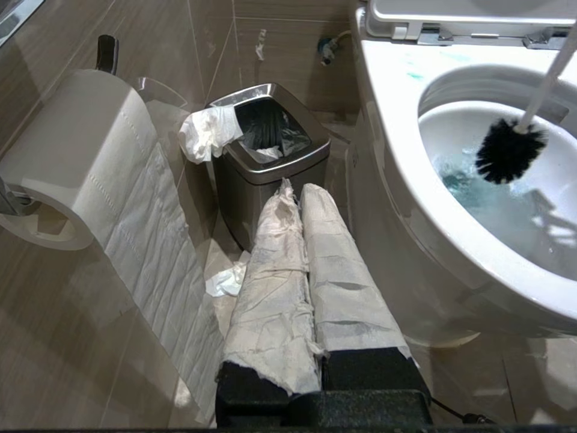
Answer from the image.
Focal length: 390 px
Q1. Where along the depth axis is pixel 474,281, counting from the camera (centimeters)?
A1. Maybe 42.5 cm.

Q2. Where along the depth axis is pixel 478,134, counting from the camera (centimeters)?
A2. Maybe 70.5 cm.

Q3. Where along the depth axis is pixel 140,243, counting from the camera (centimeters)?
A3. Maybe 27.7 cm.

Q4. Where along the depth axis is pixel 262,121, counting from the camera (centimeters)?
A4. Maybe 80.9 cm.

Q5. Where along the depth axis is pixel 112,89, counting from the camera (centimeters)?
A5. Maybe 24.0 cm.

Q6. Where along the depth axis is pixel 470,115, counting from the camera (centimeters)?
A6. Maybe 68.6 cm.

